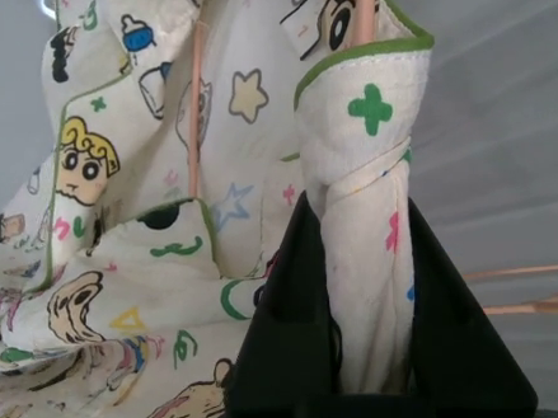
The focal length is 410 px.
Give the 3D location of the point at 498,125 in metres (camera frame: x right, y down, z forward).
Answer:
(0.400, -0.153, 0.714)

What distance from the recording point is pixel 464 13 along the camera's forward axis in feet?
1.973

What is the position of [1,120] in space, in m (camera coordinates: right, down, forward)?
(-0.638, -0.206, 1.005)

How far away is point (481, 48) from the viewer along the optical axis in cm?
62.9

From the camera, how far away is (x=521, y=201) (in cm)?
83.4

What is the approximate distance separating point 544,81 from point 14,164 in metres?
1.109

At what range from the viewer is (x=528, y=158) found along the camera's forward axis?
73.6cm

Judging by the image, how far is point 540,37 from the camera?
1.891 ft

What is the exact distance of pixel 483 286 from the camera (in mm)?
1119

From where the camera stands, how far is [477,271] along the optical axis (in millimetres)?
1082

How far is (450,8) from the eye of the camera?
60.7 centimetres

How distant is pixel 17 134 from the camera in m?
1.018

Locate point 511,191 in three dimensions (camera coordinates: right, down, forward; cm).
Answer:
(48.5, -3.7, 81.8)
